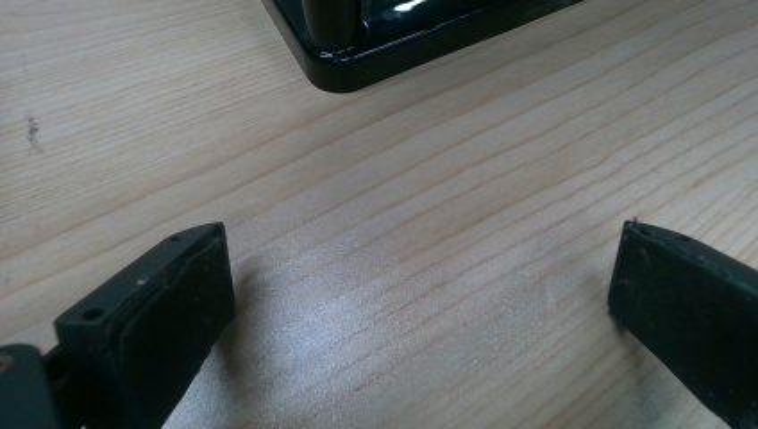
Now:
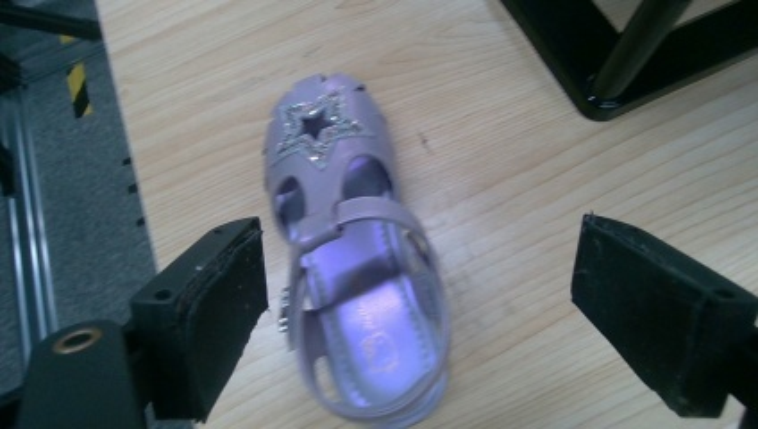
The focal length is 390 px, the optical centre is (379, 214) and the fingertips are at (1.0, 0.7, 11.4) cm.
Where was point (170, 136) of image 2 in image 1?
out of view
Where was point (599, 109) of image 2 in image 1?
[331, 69]
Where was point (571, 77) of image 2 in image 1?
[287, 21]
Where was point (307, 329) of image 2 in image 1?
out of view
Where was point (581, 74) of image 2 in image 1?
[299, 16]
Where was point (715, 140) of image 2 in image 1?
[518, 117]
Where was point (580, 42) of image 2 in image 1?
out of view
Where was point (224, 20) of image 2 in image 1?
out of view
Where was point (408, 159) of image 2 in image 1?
out of view
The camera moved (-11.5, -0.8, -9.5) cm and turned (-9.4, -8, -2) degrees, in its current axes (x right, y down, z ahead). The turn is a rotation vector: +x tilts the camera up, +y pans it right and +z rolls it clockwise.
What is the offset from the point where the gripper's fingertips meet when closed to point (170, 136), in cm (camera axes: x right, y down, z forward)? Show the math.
In image 1: out of view, so can't triangulate
Estimated depth ≈ 24.6 cm
Right of the camera = (x - centre x) · depth / focal length = (170 - 379) · 24.6 / 390 = -13.2 cm
Down from the camera = (y - centre y) · depth / focal length = (136 - 214) · 24.6 / 390 = -4.9 cm
Offset = (right, down, depth) - fingertips = (-13.2, -4.9, 24.6) - (1.0, 0.7, 11.4) = (-14.2, -5.6, 13.2) cm
Between the fingers? no
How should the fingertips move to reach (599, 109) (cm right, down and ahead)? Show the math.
In image 1: (331, 69)
Lens distortion: small
With the camera's turn undone = (331, 69) rotated by (9.4, 8, 2) degrees = (391, -9)
Parallax in x = 391 - 599 = -208 px
Pixels from centre = 391 - 379 = 12 px
Depth = (focal length · move right - pixels from centre · move ahead) / parallax = (390 · (-11.5) - 12 · (-9.5)) / (-208) = (-4485 - (-114)) / (-208) = -4371 / (-208) = 21.0 cm
Right of the camera ≈ 12.0 cm
Down from the camera ≈ -5.7 cm
Offset = (right, down, depth) - fingertips = (12.0, -5.7, 21.0) - (1.0, 0.7, 11.4) = (11.0, -6.4, 9.6) cm
Between the fingers? no
